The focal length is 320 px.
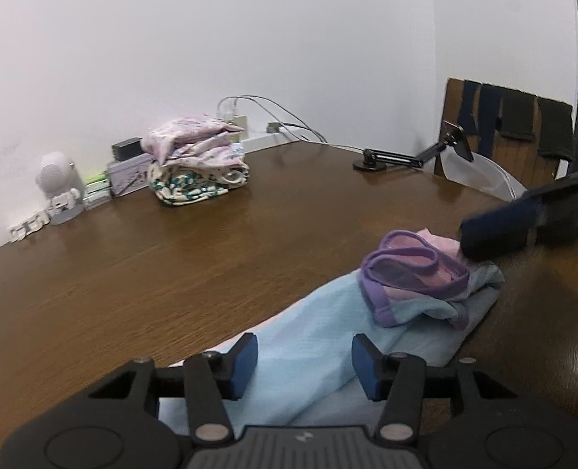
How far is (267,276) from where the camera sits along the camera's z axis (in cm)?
28.4

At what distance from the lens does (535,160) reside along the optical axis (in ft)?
2.023

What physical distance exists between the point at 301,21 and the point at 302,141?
335mm

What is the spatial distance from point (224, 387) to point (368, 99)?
975mm

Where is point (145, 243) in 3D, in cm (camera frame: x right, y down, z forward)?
(-18.0, 0.8, 36.6)

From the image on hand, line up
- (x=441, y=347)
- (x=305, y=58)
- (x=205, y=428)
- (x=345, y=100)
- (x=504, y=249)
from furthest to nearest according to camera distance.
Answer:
1. (x=345, y=100)
2. (x=305, y=58)
3. (x=441, y=347)
4. (x=504, y=249)
5. (x=205, y=428)

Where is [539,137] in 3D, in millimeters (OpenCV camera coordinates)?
(640, -276, 596)

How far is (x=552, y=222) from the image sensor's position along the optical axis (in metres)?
0.112

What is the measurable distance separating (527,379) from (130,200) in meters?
0.606

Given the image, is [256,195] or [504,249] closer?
[504,249]

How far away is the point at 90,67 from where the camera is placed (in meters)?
0.466

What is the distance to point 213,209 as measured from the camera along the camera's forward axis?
0.430 metres

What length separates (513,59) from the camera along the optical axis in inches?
29.91

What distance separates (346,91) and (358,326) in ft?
2.714

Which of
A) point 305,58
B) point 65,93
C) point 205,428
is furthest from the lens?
point 305,58

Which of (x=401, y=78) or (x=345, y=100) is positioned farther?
(x=401, y=78)

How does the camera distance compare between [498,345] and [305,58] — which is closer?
[498,345]

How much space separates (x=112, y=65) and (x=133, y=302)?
51.1 cm

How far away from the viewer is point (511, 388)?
64 millimetres

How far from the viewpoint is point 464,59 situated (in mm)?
912

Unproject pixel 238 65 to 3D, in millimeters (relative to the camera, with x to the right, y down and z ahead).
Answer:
(-120, -394, 644)

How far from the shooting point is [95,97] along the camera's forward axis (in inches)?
19.65

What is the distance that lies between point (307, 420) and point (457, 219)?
1.029 feet
